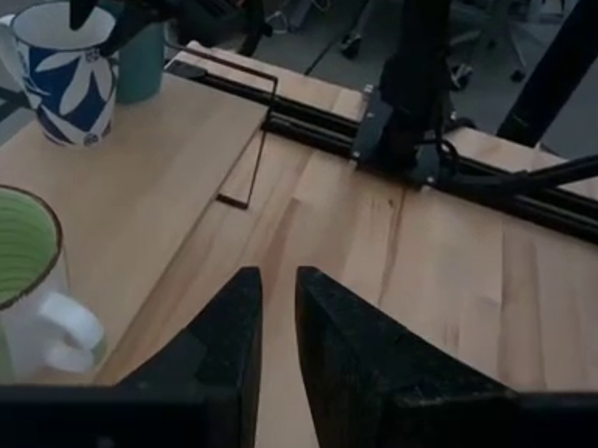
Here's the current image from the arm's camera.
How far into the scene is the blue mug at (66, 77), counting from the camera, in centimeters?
about 39.6 centimeters
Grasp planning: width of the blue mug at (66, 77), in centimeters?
about 8.6 centimeters
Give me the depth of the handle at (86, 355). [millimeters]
about 272 millimeters
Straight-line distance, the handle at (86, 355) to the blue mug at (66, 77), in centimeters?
about 22.8 centimeters
